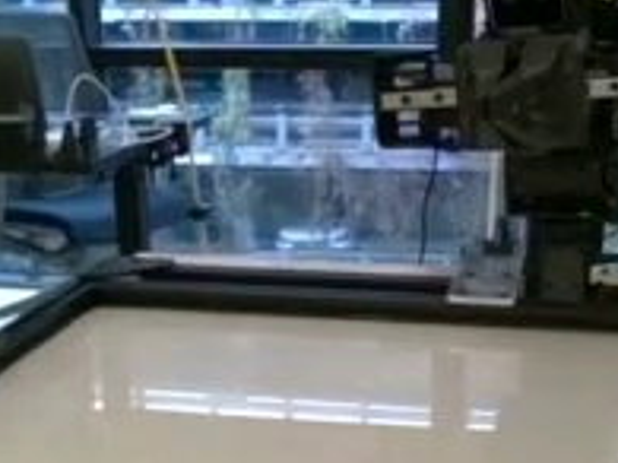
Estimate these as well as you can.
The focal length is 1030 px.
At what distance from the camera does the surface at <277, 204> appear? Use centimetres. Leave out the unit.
343.9
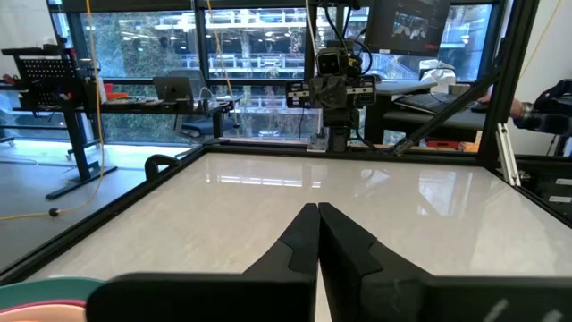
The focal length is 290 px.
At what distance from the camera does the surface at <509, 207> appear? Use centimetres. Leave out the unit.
51.1
